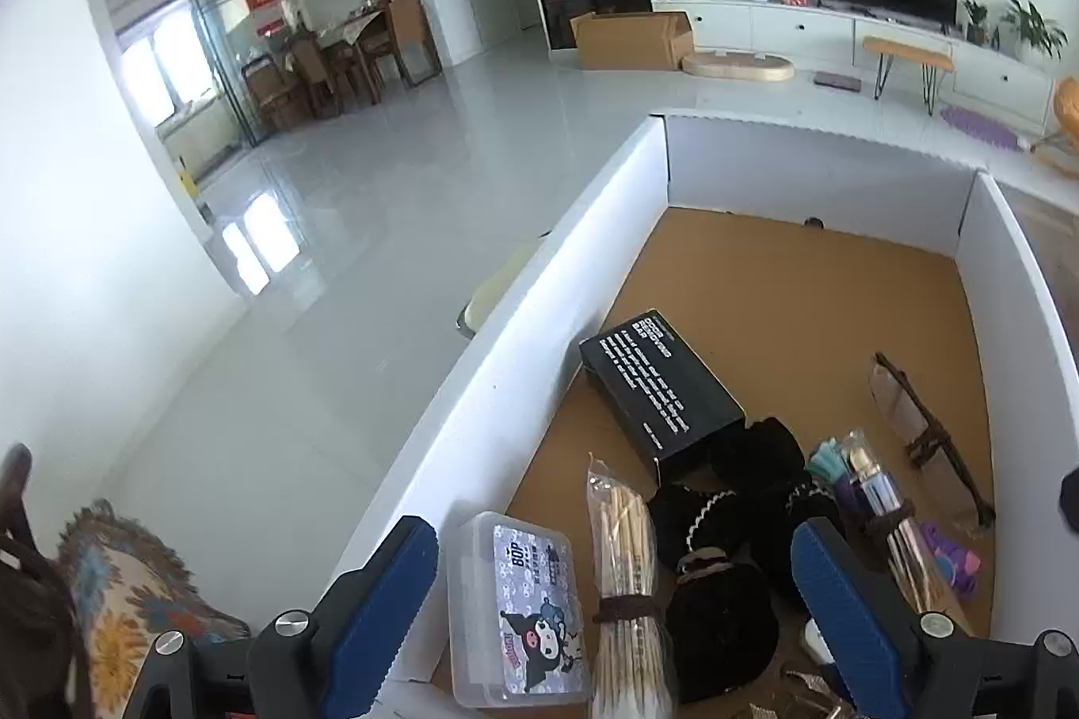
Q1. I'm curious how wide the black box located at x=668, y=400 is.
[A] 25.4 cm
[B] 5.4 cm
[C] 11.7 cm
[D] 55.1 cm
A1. [B] 5.4 cm

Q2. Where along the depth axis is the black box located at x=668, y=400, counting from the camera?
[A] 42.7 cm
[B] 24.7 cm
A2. [B] 24.7 cm

